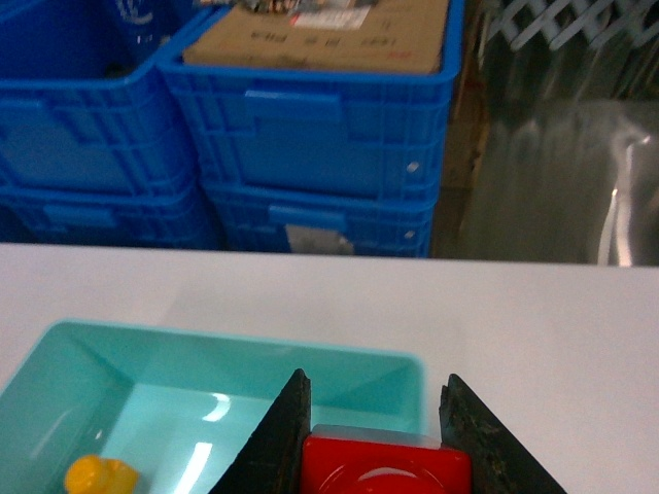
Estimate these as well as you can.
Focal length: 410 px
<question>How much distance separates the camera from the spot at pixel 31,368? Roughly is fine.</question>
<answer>It's about 32 centimetres away.</answer>
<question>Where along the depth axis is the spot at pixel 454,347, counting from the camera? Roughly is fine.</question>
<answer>About 43 centimetres from the camera.</answer>
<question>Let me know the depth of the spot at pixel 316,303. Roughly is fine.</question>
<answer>Somewhere near 48 centimetres.</answer>
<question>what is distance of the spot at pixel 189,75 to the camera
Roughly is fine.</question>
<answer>44 centimetres, roughly.</answer>
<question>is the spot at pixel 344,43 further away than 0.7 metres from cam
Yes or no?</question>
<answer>no</answer>
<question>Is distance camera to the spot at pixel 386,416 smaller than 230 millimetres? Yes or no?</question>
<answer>no</answer>
